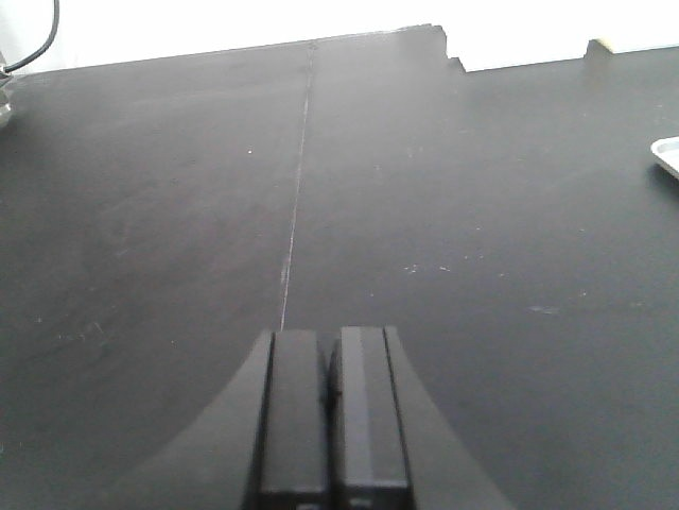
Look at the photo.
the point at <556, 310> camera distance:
29.0 centimeters
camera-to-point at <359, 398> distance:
9.0 centimeters
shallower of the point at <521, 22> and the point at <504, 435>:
the point at <504, 435>
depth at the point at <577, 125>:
45.4 centimeters
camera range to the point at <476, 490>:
7.0 centimeters
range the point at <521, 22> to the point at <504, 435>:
44.3 centimeters
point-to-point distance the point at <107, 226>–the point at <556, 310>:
33.3 centimeters
